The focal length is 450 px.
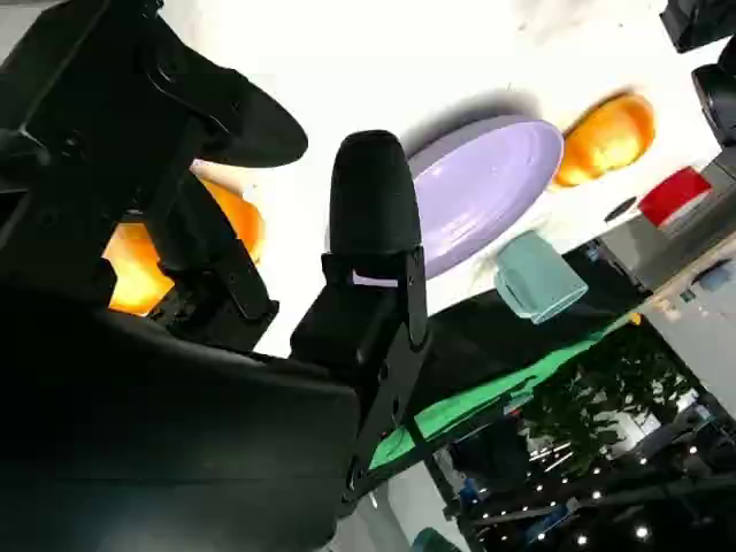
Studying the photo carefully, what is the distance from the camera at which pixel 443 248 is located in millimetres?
430

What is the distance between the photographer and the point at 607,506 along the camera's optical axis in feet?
17.016

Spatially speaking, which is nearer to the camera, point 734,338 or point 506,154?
point 506,154

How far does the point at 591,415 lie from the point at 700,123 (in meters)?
4.086

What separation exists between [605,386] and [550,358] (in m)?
3.369

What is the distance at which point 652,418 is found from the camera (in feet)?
13.900

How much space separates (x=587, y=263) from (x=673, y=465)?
16.978 feet

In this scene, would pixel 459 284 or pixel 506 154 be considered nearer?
pixel 506 154

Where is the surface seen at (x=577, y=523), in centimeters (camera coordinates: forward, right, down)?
(508.3, 238.5, 278.1)

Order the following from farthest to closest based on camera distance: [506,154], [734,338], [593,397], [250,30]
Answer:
[593,397]
[734,338]
[506,154]
[250,30]

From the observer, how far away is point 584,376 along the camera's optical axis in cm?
402.7

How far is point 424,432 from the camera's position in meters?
1.042

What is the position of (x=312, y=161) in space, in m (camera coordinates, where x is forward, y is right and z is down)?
(0.254, -0.032, -0.067)

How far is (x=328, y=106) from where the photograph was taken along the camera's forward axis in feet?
0.740

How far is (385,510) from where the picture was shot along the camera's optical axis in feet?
5.799

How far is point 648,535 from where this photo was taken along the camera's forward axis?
4.822 meters

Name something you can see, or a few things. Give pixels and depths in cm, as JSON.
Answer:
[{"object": "plate", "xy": [489, 178], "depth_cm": 37.2}]

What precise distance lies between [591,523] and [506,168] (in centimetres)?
603.0
